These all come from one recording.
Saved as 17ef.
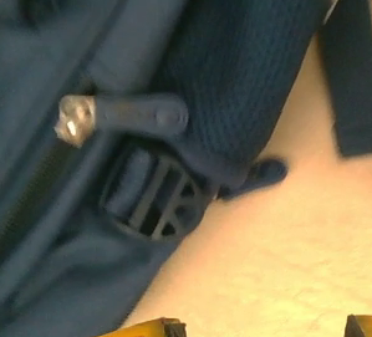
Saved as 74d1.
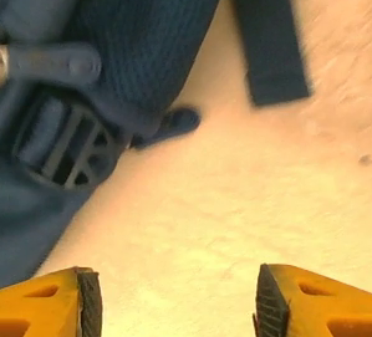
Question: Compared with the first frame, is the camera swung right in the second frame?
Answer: Yes.

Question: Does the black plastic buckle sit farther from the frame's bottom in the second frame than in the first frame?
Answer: Yes.

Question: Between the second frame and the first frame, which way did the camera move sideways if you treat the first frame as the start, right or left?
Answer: Right.

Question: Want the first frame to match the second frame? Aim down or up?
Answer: Down.

